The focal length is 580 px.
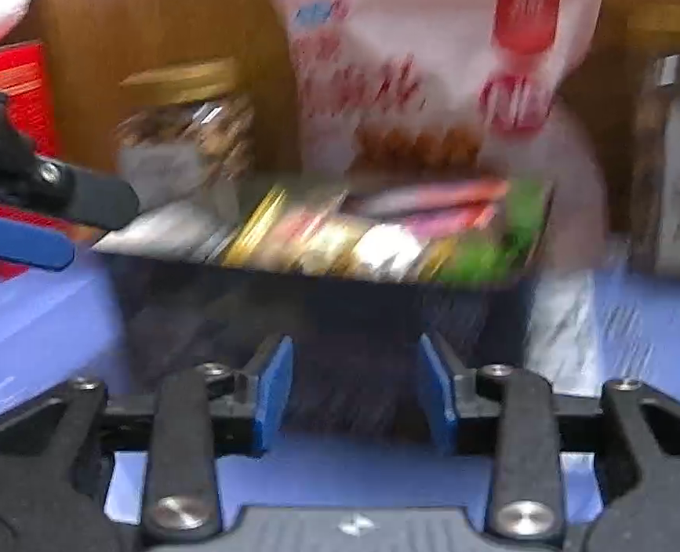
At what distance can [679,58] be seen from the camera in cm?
27.6

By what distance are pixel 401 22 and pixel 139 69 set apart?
25.8cm

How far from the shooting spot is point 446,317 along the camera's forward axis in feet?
0.673

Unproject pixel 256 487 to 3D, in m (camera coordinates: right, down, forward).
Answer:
(-0.034, 0.086, 0.223)

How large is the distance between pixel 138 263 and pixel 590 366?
22.2 centimetres

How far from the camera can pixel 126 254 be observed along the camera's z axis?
26.1 centimetres

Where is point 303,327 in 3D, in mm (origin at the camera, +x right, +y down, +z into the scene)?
(-14, 21, 232)

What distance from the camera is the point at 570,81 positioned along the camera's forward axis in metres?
0.347

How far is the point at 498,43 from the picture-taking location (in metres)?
0.327

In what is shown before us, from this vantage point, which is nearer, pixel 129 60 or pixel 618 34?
pixel 618 34

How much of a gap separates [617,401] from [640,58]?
0.957ft

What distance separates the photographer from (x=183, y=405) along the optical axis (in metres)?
0.085

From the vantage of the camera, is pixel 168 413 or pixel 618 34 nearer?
pixel 168 413

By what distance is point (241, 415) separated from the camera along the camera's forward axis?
93 millimetres

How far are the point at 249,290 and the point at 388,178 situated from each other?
0.132 meters

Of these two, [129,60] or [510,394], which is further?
[129,60]

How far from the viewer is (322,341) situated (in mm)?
231

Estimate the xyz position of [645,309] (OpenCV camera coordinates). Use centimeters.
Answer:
(17.3, 2.3, 29.9)

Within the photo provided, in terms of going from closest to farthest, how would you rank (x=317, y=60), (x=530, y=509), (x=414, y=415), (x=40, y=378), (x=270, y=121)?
(x=530, y=509)
(x=414, y=415)
(x=40, y=378)
(x=317, y=60)
(x=270, y=121)

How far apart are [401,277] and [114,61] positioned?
406 mm

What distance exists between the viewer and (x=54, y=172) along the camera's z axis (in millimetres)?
162

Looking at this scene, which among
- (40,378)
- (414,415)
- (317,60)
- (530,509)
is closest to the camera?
(530,509)

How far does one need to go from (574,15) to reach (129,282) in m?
0.298
